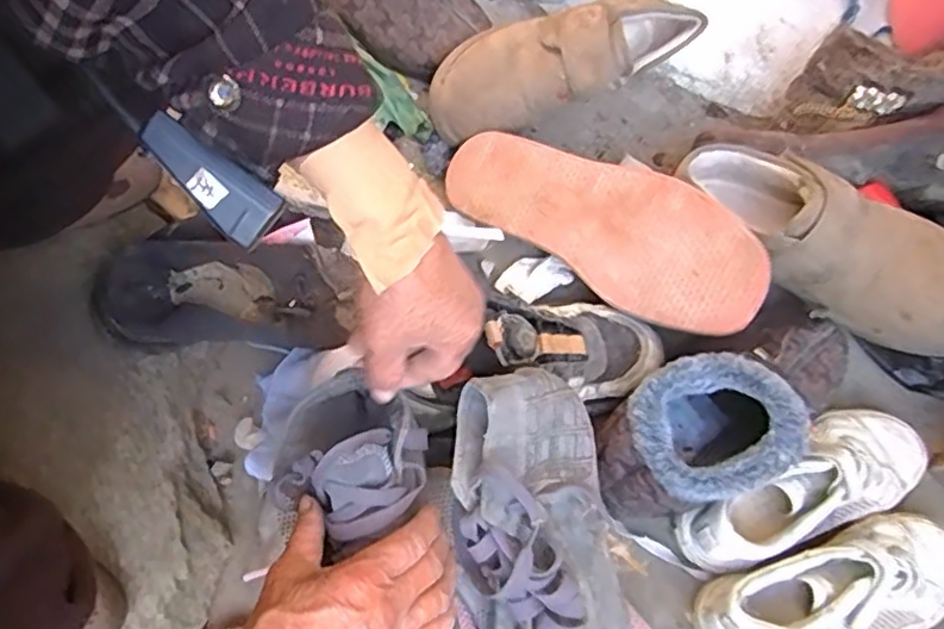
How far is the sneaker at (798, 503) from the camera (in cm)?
52.3
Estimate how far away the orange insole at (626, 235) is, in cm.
57.2
